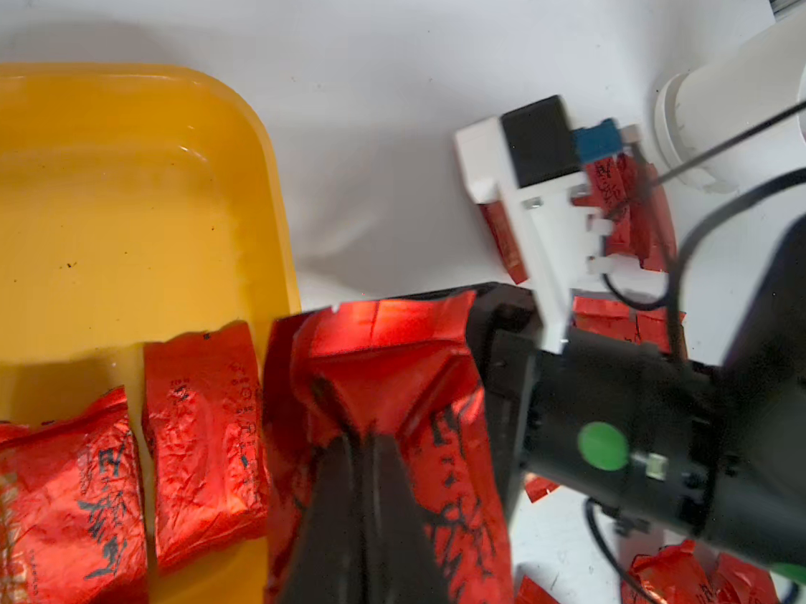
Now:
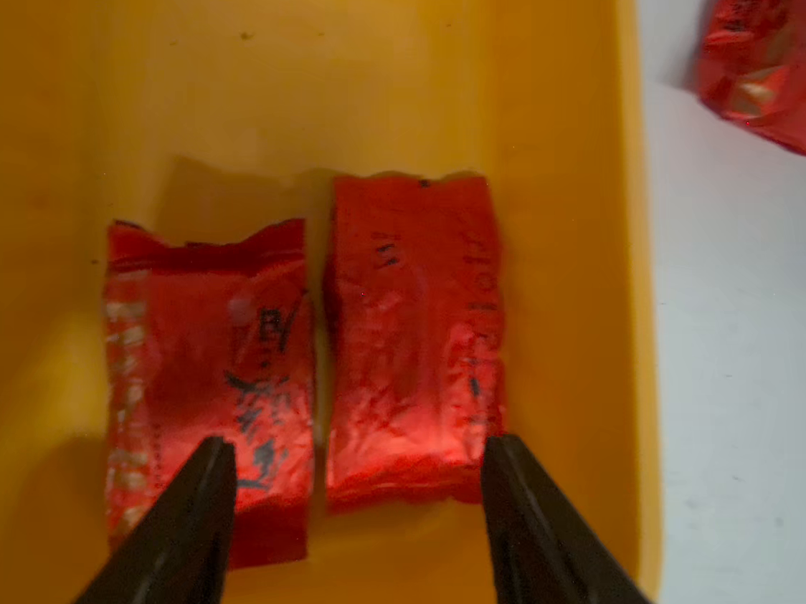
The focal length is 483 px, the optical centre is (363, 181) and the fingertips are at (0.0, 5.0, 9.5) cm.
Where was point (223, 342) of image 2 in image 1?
[74, 481]
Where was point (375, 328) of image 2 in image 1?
[178, 442]
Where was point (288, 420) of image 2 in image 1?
[125, 520]
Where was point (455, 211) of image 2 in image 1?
[227, 351]
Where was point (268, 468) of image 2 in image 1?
[114, 557]
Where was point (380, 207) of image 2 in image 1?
[176, 360]
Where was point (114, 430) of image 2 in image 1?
out of view
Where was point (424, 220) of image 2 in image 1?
[206, 362]
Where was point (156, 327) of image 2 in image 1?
[26, 485]
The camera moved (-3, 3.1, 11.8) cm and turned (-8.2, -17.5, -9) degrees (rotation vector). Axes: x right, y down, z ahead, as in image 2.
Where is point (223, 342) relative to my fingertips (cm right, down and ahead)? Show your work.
Match in image 1: (74, 481)
Lens distortion: small
With the camera's turn undone = (74, 481) rotated by (8.2, 17.5, 9) degrees = (230, 334)
Disparity in y = 334 - 342 = -8 px, too small to triangulate
Estimated depth ≈ 13.0 cm
Right of the camera ≈ -3.8 cm
Down from the camera ≈ 4.1 cm
Offset = (right, down, depth) - fingertips = (-3.8, 4.1, 13.0) - (0.0, 5.0, 9.5) = (-3.8, -0.9, 3.5) cm
Would the fingertips close on that exact spot? no
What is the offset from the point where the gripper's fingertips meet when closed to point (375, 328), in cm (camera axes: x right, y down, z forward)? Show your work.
Match in image 1: (178, 442)
Lens distortion: small
With the camera's turn undone = (178, 442) rotated by (8.2, 17.5, 9) degrees = (311, 327)
Disparity in x = 311 - 375 = -64 px
Pixels from centre = 311 - 363 = -52 px
Depth = (focal length · move right - pixels from centre · move ahead) / disparity = (483 · (-3) - (-52) · 11.8) / (-64) = (-1449 - (-613.6)) / (-64) = -835.4 / (-64) = 13.1 cm
Right of the camera ≈ 0.3 cm
Down from the camera ≈ 3.7 cm
Offset = (right, down, depth) - fingertips = (0.3, 3.7, 13.1) - (0.0, 5.0, 9.5) = (0.3, -1.3, 3.6) cm
Would the fingertips close on that exact spot? no
